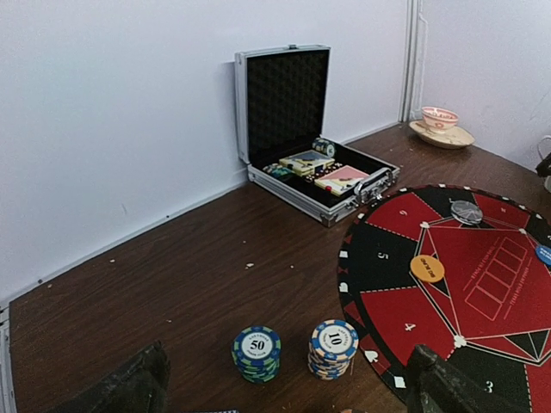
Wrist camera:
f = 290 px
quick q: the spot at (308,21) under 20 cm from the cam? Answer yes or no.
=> No.
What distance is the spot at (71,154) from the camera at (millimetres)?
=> 337
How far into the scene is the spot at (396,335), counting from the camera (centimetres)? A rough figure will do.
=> 28
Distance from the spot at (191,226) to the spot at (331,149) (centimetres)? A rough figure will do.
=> 33
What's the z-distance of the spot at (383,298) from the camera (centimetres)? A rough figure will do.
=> 32
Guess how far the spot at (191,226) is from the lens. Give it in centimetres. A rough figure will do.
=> 45
